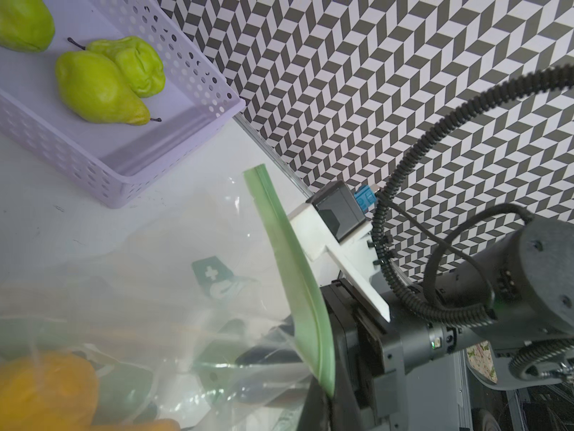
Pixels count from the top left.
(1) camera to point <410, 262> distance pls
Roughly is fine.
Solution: 0.65 meters
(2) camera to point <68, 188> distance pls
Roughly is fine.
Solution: 0.31 meters
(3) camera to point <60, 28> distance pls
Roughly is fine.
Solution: 0.39 meters
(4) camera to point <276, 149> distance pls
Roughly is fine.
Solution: 0.59 meters
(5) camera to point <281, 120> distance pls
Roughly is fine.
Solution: 0.55 meters
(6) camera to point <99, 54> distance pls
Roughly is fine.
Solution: 0.33 meters
